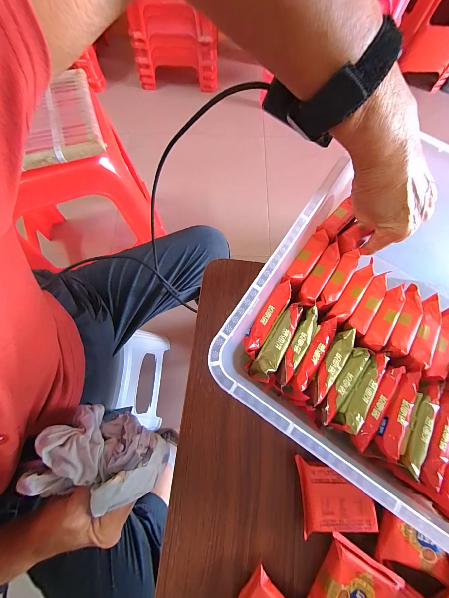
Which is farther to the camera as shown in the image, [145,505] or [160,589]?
[145,505]

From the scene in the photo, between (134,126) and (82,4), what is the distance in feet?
4.138

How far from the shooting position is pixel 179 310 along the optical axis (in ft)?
2.810

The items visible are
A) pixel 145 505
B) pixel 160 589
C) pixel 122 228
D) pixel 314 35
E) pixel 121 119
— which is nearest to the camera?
pixel 314 35

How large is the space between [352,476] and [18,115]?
282mm

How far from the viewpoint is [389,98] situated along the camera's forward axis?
6.59 inches

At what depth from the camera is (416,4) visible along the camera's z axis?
983 millimetres

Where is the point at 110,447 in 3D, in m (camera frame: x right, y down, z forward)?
(-0.115, 0.150, 0.256)

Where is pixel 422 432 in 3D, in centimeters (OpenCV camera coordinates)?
(17.7, 11.9, 22.6)

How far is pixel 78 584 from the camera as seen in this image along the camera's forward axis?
1.161 feet

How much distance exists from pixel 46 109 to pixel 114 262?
0.324 metres

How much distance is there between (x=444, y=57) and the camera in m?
1.130

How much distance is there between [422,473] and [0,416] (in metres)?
0.361

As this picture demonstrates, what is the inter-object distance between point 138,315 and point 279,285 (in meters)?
0.323

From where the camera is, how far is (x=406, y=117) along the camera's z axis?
181mm

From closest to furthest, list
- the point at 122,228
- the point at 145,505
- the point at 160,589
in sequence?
the point at 160,589, the point at 145,505, the point at 122,228

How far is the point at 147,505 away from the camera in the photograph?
1.572 ft

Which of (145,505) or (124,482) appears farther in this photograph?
(145,505)

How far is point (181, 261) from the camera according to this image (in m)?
0.490

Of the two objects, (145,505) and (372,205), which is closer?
(372,205)

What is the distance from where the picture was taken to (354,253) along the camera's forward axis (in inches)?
11.29

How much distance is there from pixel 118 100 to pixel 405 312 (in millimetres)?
1475

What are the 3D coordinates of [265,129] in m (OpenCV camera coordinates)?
(0.188, -0.786, 1.171)
